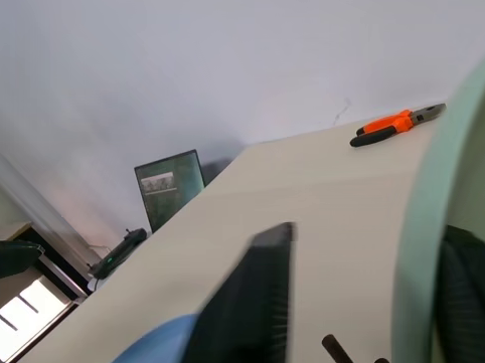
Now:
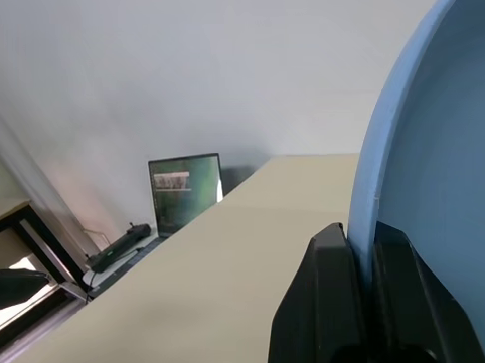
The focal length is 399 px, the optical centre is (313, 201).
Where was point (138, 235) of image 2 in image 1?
[135, 240]
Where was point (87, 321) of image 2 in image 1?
[85, 314]
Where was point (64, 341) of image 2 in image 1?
[66, 334]
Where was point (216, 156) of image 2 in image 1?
[194, 152]
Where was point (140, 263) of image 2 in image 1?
[130, 258]
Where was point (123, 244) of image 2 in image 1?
[122, 250]
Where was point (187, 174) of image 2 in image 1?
[171, 174]
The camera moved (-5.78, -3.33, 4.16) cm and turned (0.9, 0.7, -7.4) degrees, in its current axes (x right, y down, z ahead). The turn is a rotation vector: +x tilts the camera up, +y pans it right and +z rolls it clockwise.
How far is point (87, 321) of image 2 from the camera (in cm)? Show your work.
In image 1: (85, 314)
Lens distortion: small
Corrected for the turn = (85, 314) rotated by (-0.9, -0.7, 7.4) degrees = (64, 291)
Parallax in y = 291 - 321 = -30 px
Pixels from centre = 291 - 201 = 90 px
Depth = (focal length * move down - pixels from centre * move ahead) / parallax = (399 * (-3.33) - 90 * 4.16) / (-30) = (-1328.67 - 374.4) / (-30) = -1703.07 / (-30) = 56.8 cm
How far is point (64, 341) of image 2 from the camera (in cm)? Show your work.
In image 1: (66, 334)
Lens distortion: small
Corrected for the turn = (66, 334) rotated by (-0.9, -0.7, 7.4) degrees = (42, 308)
Parallax in y = 308 - 341 = -33 px
Pixels from centre = 308 - 201 = 107 px
Depth = (focal length * move down - pixels from centre * move ahead) / parallax = (399 * (-3.33) - 107 * 4.16) / (-33) = (-1328.67 - 445.12) / (-33) = -1773.79 / (-33) = 53.8 cm
